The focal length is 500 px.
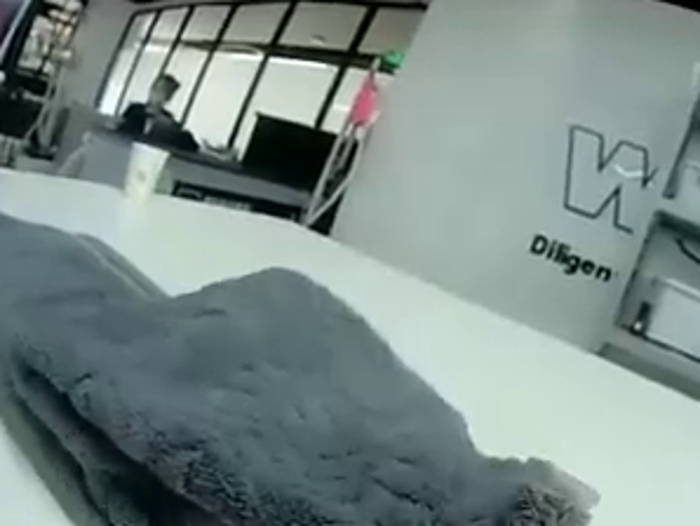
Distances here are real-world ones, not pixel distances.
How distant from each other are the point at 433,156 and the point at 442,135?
0.439ft

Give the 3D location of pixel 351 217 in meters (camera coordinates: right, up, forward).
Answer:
(0.002, 0.273, 3.004)

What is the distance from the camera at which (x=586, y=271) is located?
2322mm

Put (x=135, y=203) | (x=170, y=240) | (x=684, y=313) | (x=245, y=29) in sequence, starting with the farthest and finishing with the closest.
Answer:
(x=245, y=29), (x=684, y=313), (x=135, y=203), (x=170, y=240)

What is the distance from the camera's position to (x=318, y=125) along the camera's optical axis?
4.015 metres

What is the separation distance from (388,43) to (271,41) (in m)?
1.365

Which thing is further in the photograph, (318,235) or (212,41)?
(212,41)

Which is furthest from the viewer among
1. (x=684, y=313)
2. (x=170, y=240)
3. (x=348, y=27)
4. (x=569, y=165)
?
(x=348, y=27)

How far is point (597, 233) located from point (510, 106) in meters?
0.869

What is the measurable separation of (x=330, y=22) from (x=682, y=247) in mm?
3446

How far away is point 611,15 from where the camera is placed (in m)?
2.310

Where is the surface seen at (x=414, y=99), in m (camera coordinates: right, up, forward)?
(0.336, 0.966, 2.827)

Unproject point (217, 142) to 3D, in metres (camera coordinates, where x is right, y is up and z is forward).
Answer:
(-1.365, 1.181, 4.727)

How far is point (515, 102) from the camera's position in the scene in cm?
256.8

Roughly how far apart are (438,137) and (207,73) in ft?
10.920

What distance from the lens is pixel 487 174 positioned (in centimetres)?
263.9

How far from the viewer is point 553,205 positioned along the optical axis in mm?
2449

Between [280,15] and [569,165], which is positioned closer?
[569,165]

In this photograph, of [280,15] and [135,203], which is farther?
[280,15]

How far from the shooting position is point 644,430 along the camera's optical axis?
42.1 centimetres

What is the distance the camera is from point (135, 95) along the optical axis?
5.794m

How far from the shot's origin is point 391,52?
12.105 ft

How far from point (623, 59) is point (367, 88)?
4.732 ft
